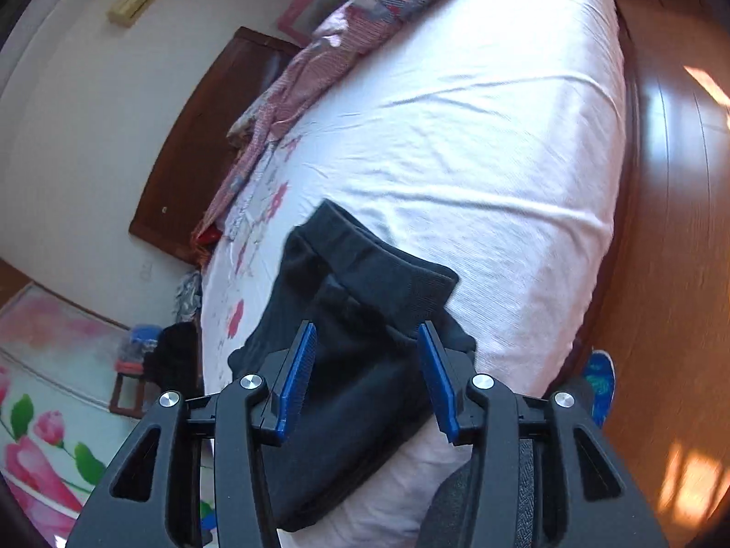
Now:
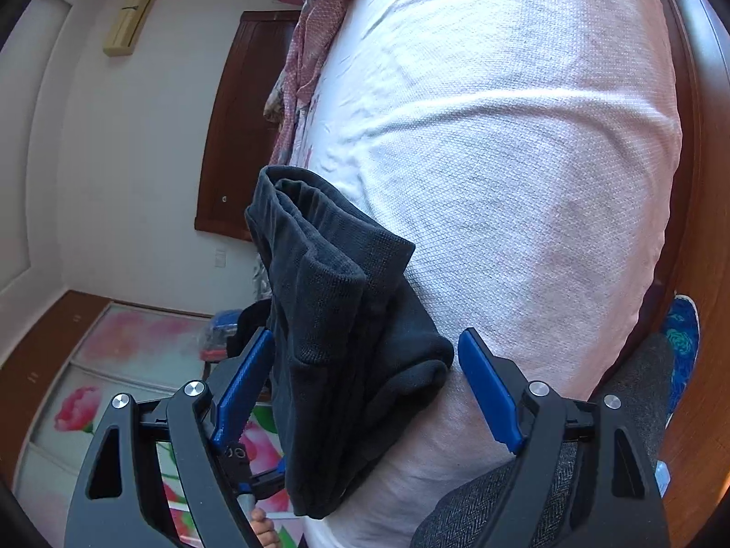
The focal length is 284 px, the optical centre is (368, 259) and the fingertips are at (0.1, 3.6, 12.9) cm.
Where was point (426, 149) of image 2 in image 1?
[461, 222]
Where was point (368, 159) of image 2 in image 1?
[394, 215]
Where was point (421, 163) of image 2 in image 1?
[456, 231]
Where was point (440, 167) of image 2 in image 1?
[473, 236]
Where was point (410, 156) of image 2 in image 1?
[445, 223]
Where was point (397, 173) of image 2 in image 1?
[430, 232]
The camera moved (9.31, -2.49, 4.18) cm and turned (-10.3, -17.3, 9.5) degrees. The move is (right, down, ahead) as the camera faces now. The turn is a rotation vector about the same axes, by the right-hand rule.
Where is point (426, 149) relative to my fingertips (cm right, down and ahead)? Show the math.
In image 1: (461, 222)
Lens distortion: small
Without the rotation = (461, 222) rotated by (10.3, 17.3, -9.5) degrees = (564, 130)
Disparity in x = 564 − 426 = 138 px
Pixels from centre = 564 − 368 = 196 px
Depth = (focal length × move right − pixels from centre × move ahead) ÷ disparity = (284 × 9.31 − 196 × 4.18) ÷ 138 = (2644.04 − 819.28) ÷ 138 = 1824.76 ÷ 138 = 13.2 cm
Right of the camera ≈ 2.9 cm
Down from the camera ≈ -5.5 cm
Offset = (right, down, depth) − fingertips = (2.9, -5.5, 13.2) − (0.1, 3.6, 12.9) = (2.8, -9.1, 0.3) cm
Would closing now pinch that exact spot? no
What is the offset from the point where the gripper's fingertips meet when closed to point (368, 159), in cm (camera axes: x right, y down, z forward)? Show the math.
In image 1: (394, 215)
Lens distortion: small
Without the rotation = (394, 215) rotated by (10.3, 17.3, -9.5) degrees = (476, 143)
Disparity in x = 476 − 368 = 108 px
Pixels from centre = 476 − 368 = 108 px
Depth = (focal length × move right − pixels from centre × move ahead) ÷ disparity = (284 × 9.31 − 108 × 4.18) ÷ 108 = (2644.04 − 451.44) ÷ 108 = 2192.6 ÷ 108 = 20.3 cm
Right of the camera ≈ 0.0 cm
Down from the camera ≈ -7.5 cm
Offset = (right, down, depth) − fingertips = (0.0, -7.5, 20.3) − (0.1, 3.6, 12.9) = (-0.1, -11.1, 7.4) cm
Would closing now pinch that exact spot? no
